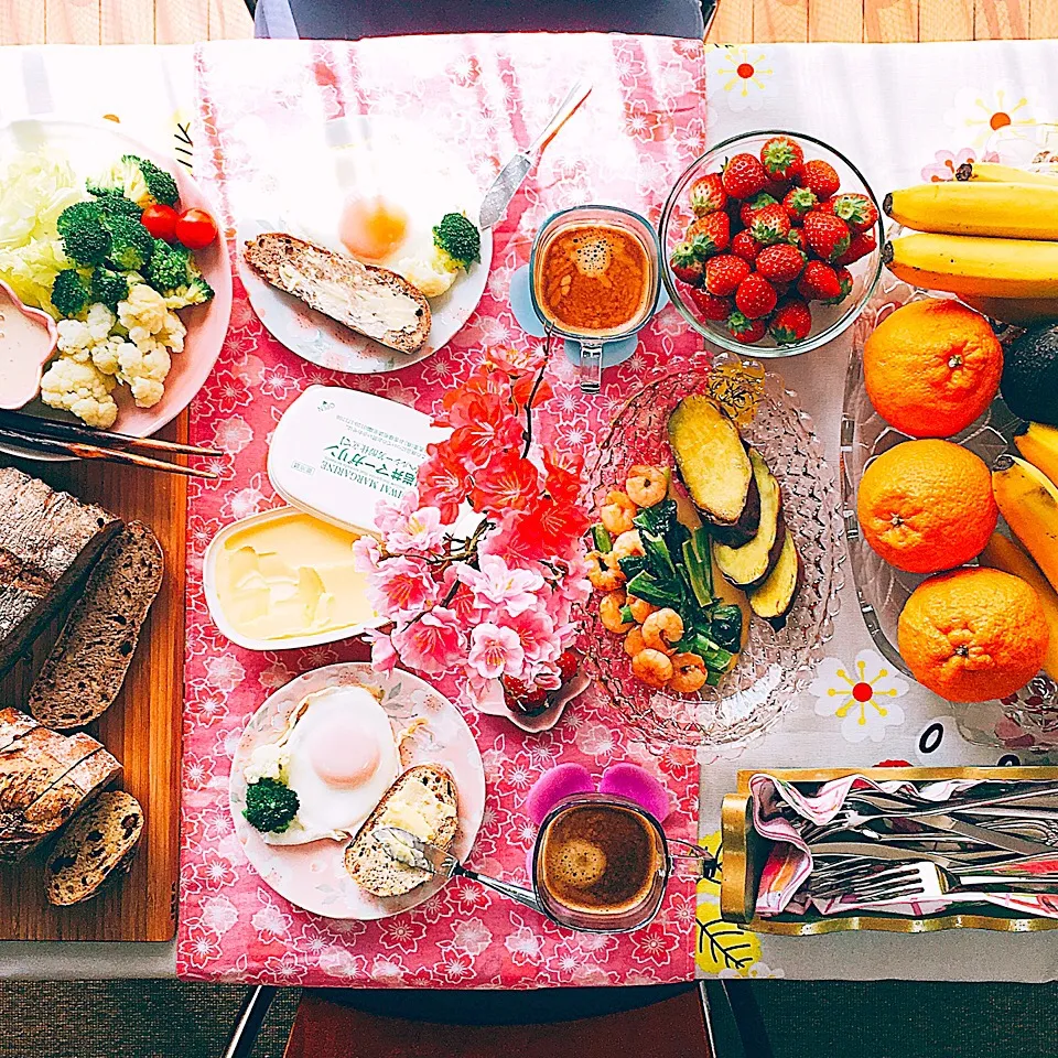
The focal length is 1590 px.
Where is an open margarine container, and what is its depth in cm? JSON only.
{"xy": [317, 522], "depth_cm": 127.1}
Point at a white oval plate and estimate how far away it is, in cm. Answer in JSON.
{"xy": [324, 328], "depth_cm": 125.8}
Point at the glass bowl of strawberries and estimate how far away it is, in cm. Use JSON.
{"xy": [770, 244], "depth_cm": 115.9}
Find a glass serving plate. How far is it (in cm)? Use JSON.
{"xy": [809, 529], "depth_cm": 125.5}
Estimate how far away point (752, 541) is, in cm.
122.7
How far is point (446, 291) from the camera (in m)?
1.25
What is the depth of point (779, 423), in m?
1.25
